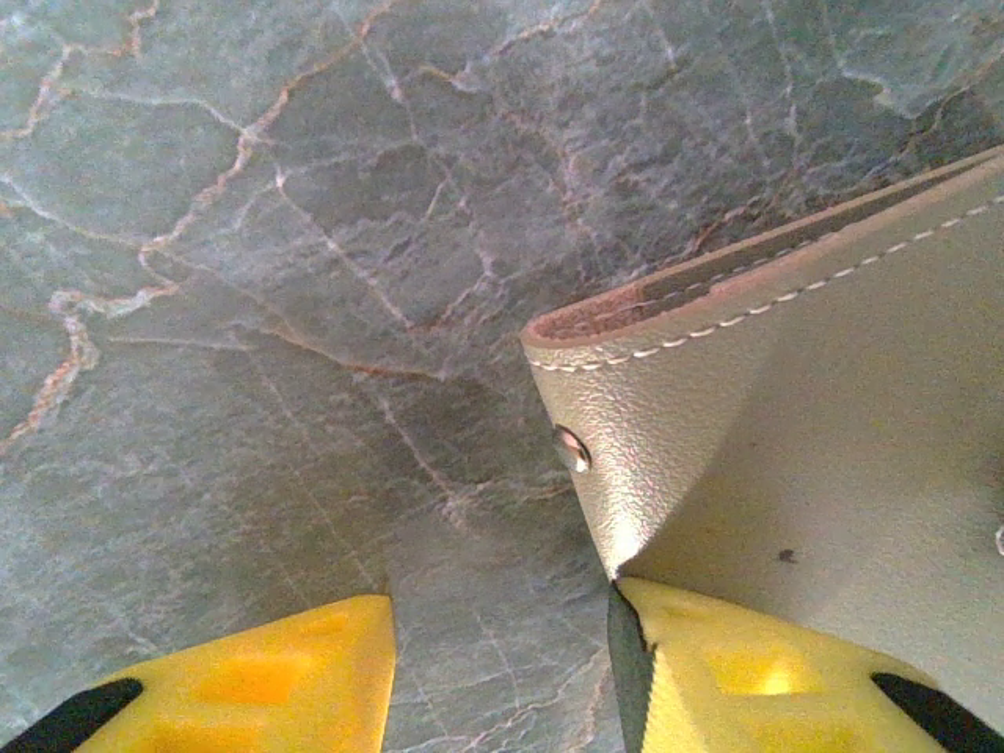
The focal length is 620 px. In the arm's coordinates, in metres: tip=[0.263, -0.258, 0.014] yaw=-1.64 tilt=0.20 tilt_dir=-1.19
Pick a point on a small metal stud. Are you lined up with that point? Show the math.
Small metal stud: pixel (573, 454)
Where the gripper would land: (499, 594)
Gap right in the image ≈ 0.008 m
Gap up in the image ≈ 0.029 m
Image right, in the arm's axes = (cos(yaw), sin(yaw)) = (cos(-1.64), sin(-1.64)) = (-0.069, -0.998)
Image up, in the arm's axes = (-sin(yaw), cos(yaw)) = (0.998, -0.069)
Move = gap right × image right + gap up × image up = 0.008 × (-0.069, -0.998) + 0.029 × (0.998, -0.069) = (0.028, -0.010) m
Goal = tip + move = (0.263, -0.258) + (0.028, -0.010) = (0.291, -0.268) m
Distance to move = √(0.028² + (-0.010)²) = 0.030 m
Lined up (within 0.02 m)? 0.030 ≥ 0.02, so no
